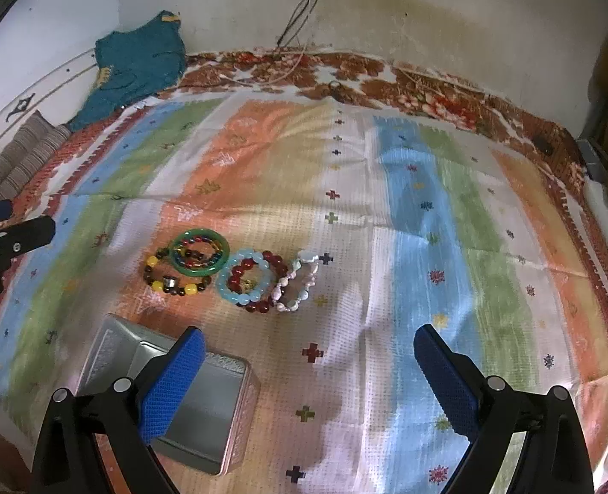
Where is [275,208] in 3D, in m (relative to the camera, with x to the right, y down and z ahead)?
(-0.036, -0.049, 0.334)

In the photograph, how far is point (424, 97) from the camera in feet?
2.142

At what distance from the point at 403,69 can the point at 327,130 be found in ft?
1.730

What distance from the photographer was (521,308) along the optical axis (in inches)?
10.58

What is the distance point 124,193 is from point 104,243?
0.347ft

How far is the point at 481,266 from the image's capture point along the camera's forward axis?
309 millimetres

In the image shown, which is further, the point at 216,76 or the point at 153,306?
the point at 216,76

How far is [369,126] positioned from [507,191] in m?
0.342

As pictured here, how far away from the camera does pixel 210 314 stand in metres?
0.260

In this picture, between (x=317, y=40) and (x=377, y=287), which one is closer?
(x=377, y=287)

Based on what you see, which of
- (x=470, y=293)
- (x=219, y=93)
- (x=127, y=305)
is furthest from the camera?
(x=219, y=93)

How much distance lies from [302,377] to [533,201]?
62.3 cm

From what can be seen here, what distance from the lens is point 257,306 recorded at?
0.267m

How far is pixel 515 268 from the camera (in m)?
0.313

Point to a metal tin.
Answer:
[186, 400]

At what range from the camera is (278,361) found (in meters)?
0.232

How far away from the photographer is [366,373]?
0.223 metres

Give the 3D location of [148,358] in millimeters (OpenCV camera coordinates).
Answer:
(-157, 108, 211)
